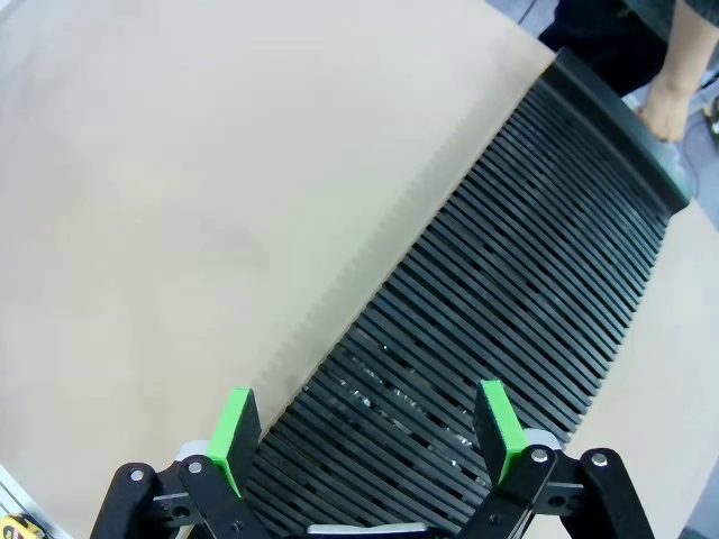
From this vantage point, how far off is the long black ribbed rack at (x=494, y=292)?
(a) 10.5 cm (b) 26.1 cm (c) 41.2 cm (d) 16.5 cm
b
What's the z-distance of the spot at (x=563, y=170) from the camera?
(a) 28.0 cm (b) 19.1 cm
a
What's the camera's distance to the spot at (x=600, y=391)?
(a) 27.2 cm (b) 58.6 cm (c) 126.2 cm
a
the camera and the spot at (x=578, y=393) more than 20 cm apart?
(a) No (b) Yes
b
